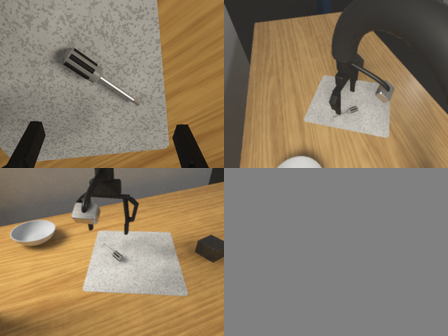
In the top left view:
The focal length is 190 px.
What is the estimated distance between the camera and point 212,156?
0.294 m

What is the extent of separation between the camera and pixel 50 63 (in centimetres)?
20.9

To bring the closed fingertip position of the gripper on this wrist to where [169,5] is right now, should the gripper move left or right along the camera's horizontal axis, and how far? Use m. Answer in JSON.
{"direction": "right", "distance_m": 0.055}

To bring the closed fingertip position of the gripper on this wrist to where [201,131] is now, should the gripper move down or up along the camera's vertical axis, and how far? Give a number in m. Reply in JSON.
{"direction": "down", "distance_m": 0.032}

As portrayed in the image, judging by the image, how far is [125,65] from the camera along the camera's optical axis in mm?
207

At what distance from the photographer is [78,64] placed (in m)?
0.187

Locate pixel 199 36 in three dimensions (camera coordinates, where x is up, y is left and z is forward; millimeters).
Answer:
(47, -87, 185)

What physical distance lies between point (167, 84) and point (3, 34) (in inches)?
7.35

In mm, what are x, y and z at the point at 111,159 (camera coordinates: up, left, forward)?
(-126, 1, 311)

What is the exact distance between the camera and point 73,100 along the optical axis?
0.784 feet

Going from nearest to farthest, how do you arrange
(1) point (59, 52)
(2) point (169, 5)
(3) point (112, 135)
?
1. (2) point (169, 5)
2. (1) point (59, 52)
3. (3) point (112, 135)

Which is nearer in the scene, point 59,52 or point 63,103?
point 59,52

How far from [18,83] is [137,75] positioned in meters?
0.144

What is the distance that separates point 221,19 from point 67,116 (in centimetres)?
21.1

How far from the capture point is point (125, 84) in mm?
221

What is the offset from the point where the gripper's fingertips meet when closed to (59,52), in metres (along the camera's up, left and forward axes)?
(0.070, 0.055, 0.056)

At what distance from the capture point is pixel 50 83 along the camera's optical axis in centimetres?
22.5

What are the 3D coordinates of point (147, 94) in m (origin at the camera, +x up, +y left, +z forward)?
(-0.013, -0.043, 0.228)

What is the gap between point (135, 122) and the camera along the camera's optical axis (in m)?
0.257

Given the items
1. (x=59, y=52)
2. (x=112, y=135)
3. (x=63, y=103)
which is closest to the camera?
(x=59, y=52)

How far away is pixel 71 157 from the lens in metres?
0.310

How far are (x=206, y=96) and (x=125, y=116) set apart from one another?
104 millimetres

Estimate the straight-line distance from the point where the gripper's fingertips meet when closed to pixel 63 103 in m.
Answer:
0.116

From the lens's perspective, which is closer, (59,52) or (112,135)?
(59,52)

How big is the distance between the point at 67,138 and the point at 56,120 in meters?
0.041

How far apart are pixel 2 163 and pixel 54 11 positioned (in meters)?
0.297
